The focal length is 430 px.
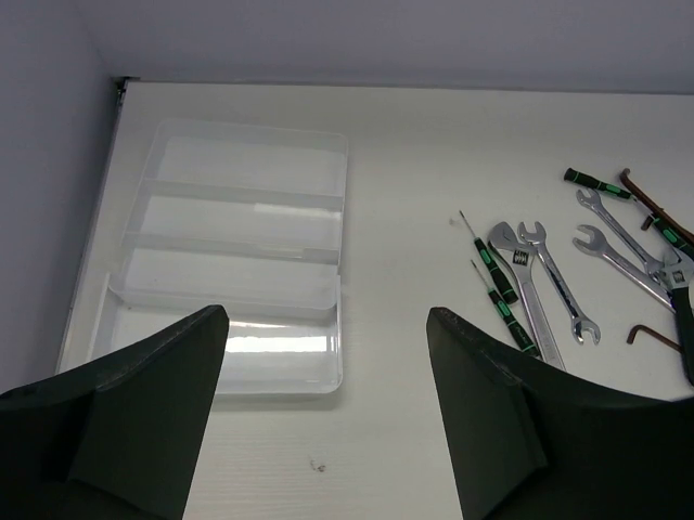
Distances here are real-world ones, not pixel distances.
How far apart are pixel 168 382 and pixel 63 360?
477mm

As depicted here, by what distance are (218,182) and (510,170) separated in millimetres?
425

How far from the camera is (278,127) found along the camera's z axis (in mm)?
636

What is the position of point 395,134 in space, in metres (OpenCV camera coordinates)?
(0.080, -0.200, 0.643)

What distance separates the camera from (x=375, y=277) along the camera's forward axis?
54.3 cm

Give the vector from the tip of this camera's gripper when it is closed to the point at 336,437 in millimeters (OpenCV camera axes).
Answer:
(-1, 169, 312)

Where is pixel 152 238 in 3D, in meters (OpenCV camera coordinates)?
(-0.243, -0.036, 0.538)

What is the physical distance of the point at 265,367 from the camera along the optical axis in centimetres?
48.3

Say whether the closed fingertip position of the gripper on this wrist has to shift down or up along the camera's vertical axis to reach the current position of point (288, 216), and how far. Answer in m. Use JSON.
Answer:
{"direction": "up", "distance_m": 0.085}

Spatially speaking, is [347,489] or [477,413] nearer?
[477,413]

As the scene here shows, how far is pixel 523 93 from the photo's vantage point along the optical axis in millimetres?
698

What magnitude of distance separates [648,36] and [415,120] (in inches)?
14.74

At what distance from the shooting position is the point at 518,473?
7.5 centimetres

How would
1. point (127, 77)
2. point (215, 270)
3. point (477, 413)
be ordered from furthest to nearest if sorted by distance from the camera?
point (127, 77)
point (215, 270)
point (477, 413)

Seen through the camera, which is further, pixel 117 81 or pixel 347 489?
pixel 117 81

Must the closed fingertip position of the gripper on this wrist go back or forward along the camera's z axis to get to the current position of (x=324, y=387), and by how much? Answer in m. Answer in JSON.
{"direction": "forward", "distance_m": 0.326}

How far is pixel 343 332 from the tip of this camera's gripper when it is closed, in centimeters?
36.7

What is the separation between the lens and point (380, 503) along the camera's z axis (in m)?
0.437

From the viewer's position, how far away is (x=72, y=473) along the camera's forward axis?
6.5 cm

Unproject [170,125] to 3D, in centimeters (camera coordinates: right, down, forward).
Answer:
(-25.4, -20.9, 62.2)

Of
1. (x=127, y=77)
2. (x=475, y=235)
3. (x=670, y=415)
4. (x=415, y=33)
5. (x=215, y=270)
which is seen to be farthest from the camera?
(x=127, y=77)

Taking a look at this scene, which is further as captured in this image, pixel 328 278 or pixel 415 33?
pixel 415 33

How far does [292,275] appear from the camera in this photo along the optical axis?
53.3 cm

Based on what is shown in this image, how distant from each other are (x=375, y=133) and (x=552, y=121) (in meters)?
0.291

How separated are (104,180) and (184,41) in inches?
9.19

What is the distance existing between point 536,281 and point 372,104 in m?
0.362

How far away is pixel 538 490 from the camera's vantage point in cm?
7.0
